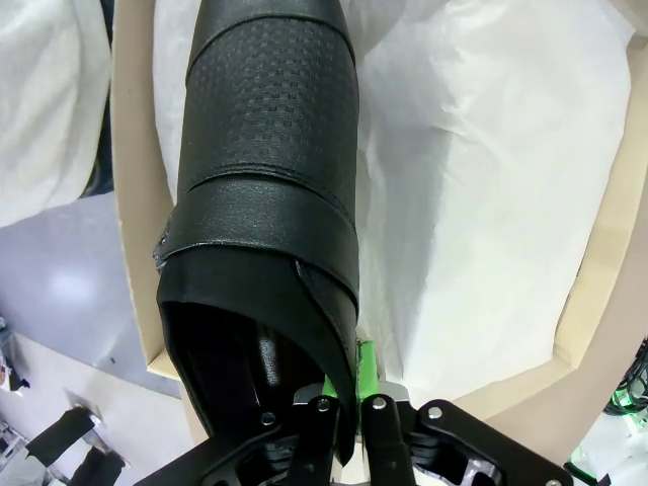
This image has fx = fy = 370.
Query: Let me know the depth of the surface at x=109, y=254. No need to be exact.
Result: 1576 mm
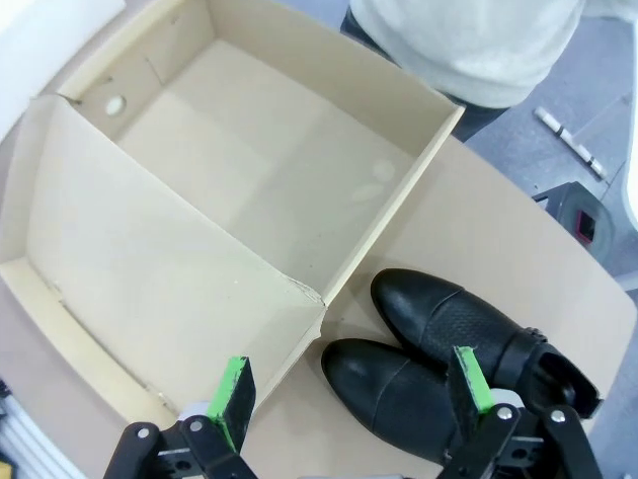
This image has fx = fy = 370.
Query: Let me know the depth of the surface at x=580, y=227. No need to be exact.
Result: 928 mm
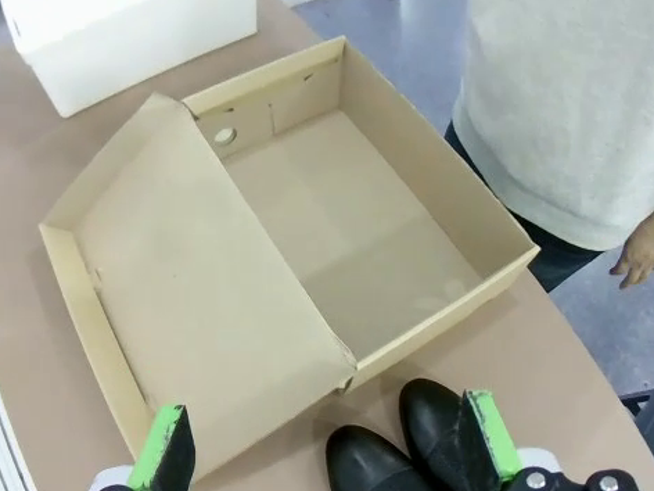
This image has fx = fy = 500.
Query: Let me know the depth of the surface at x=585, y=142. No need to be exact.
Result: 516 mm
